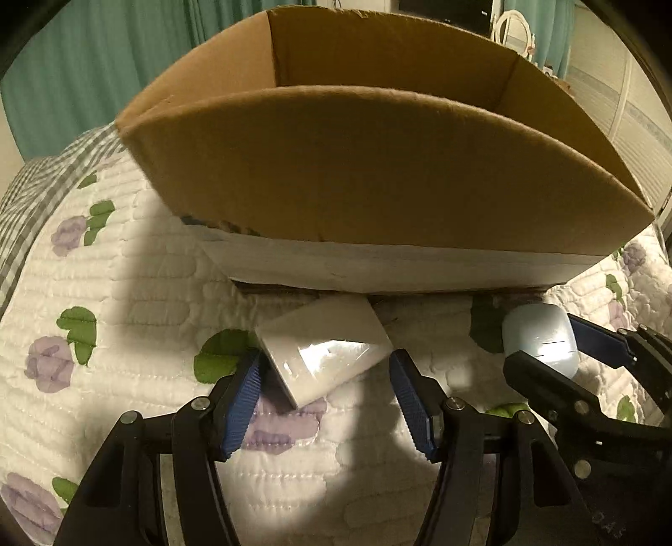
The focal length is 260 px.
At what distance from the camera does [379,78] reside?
0.530ft

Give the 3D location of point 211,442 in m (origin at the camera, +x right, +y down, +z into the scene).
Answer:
(-0.034, 0.046, 0.062)

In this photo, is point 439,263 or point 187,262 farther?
point 187,262

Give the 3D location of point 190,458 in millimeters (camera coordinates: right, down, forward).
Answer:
(-36, 46, 51)

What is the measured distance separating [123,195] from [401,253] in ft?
0.658

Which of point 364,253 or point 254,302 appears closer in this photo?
point 364,253

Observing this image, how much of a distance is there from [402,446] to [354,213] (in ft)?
0.327

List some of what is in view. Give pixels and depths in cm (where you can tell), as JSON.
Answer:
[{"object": "grey checked bedspread", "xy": [38, 189]}, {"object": "cardboard box", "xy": [378, 176], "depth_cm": 5.1}, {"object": "white charger block", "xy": [325, 351], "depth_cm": 10.2}]

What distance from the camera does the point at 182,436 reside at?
0.058 metres

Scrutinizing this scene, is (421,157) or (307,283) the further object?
(307,283)

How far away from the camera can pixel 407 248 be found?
0.076 meters

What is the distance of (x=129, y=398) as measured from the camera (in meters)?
0.091

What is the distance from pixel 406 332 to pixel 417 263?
52mm

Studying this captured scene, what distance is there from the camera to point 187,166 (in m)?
0.046

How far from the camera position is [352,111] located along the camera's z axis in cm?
3.7

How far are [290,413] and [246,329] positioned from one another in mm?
45

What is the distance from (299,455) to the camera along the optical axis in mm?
92

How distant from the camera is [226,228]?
69 mm
